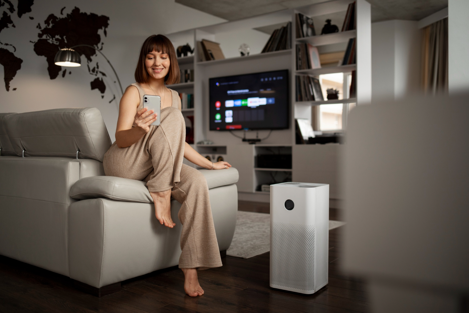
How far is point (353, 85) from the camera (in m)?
3.92
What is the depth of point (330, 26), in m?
4.14
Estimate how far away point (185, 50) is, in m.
5.45
